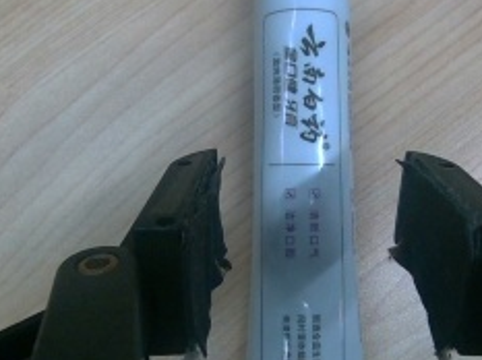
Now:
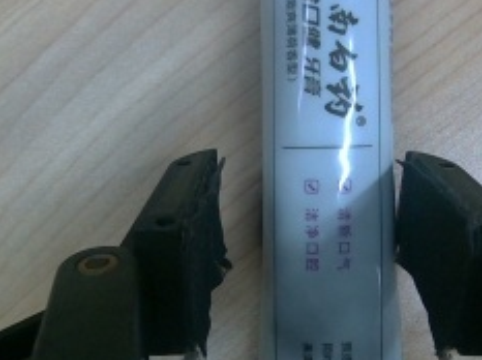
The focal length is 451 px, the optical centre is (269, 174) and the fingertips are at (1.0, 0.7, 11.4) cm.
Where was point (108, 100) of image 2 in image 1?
[133, 131]
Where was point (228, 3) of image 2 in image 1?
[229, 59]
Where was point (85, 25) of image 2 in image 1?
[118, 73]
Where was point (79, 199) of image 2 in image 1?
[106, 209]
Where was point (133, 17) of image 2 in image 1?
[155, 68]
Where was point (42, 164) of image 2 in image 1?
[78, 179]
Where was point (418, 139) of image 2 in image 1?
[374, 165]
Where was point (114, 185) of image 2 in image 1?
[135, 198]
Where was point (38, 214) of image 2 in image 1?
[71, 221]
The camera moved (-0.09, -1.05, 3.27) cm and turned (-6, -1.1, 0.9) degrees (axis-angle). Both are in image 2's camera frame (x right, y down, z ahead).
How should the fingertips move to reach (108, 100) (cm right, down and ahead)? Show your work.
In image 1: (133, 131)
Lens distortion: small
Corrected for the turn = (133, 131) rotated by (6, 1.1, -0.9) degrees = (139, 85)
Parallax in x = 139 − 108 = 31 px
Pixels from centre = 139 − 269 = -130 px
Depth = (focal length × move right − pixels from centre × move ahead) / parallax = (451 × (-0.09) − (-130) × 3.27) / 31 = (-40.59 − (-425.1)) / 31 = 384.51 / 31 = 12.4 cm
Right of the camera = (x − centre x) × depth / focal length = (108 − 269) × 12.4 / 451 = -4.4 cm
Down from the camera = (y − centre y) × depth / focal length = (100 − 174) × 12.4 / 451 = -2.0 cm
From the fingertips = (right, down, depth) − fingertips = (-4.4, -2.0, 12.4) − (1.0, 0.7, 11.4) = (-5.4, -2.7, 1.0) cm
Would the fingertips close on that exact spot? no
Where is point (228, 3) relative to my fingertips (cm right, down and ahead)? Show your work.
In image 1: (229, 59)
Lens distortion: small
Corrected for the turn = (229, 59) rotated by (6, 1.1, -0.9) degrees = (234, 8)
Parallax in x = 234 − 228 = 6 px, too small to triangulate
Depth by eye ≈ 12.1 cm
Right of the camera = (x − centre x) × depth / focal length = (228 − 269) × 12.1 / 451 = -1.1 cm
Down from the camera = (y − centre y) × depth / focal length = (3 − 174) × 12.1 / 451 = -4.6 cm
From the fingertips = (right, down, depth) − fingertips = (-1.1, -4.6, 12.1) − (1.0, 0.7, 11.4) = (-2.1, -5.3, 0.7) cm
Would the fingertips close on that exact spot? no
